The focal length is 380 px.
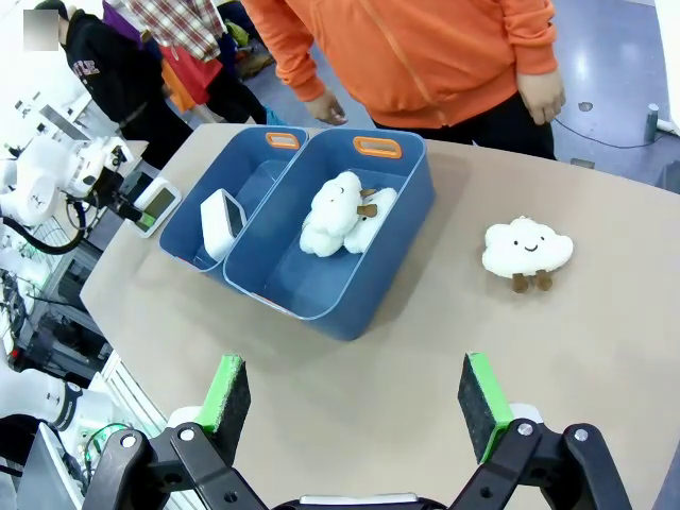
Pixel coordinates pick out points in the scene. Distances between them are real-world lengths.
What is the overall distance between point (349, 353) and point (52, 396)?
72.4 centimetres

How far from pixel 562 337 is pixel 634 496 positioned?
19.8cm

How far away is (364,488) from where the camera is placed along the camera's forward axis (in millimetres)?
373

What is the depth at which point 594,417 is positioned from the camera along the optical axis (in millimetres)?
308

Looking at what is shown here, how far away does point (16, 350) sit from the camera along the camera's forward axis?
4.353 feet

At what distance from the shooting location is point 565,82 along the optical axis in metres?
1.692

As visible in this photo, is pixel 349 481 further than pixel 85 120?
No

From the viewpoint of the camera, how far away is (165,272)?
2.381ft

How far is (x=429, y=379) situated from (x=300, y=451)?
17.8 cm

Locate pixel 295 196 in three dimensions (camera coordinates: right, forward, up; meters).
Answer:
(-0.069, 0.573, 0.101)

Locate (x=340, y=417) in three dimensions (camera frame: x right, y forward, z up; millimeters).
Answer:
(-1, 430, -182)

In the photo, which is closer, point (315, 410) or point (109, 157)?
point (315, 410)

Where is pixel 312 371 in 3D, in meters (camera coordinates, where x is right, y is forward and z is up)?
(-0.036, 0.477, -0.138)

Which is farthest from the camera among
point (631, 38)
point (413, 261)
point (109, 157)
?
point (631, 38)

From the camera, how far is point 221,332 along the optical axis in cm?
57.8

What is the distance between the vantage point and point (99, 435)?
2.428 ft

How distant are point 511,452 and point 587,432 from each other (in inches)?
0.95

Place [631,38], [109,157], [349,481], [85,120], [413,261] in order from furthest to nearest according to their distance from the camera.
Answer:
[85,120] → [631,38] → [109,157] → [413,261] → [349,481]

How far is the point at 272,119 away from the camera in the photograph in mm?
2183

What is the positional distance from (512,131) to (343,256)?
42.6 centimetres

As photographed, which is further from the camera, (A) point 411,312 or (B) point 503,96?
(B) point 503,96

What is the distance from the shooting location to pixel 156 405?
0.561 meters

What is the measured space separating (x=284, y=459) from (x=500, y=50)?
654 millimetres
